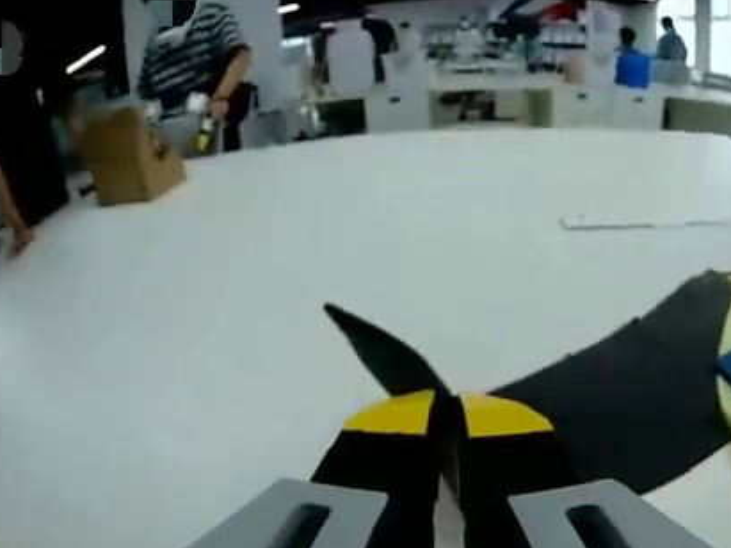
> camera to the surface at x=666, y=402 distance pls
19.5 cm
> camera to the dark grey sleeve seen at x=607, y=392 distance pls
22.4 cm
> camera to the cardboard box seen at x=132, y=152 distance pls
79.4 cm
> camera to the surface at x=191, y=443 distance pls
25.7 cm
> camera to the surface at x=717, y=34 distance pls
262.7 cm
